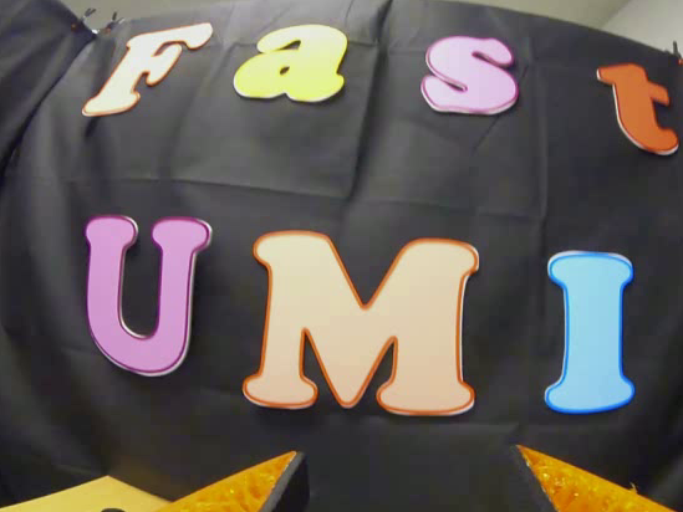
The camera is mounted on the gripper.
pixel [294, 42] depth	34.4 inches.
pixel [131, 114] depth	30.3 inches.
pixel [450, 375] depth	22.1 inches.
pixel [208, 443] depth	23.1 inches.
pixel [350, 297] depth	24.1 inches.
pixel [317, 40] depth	33.6 inches.
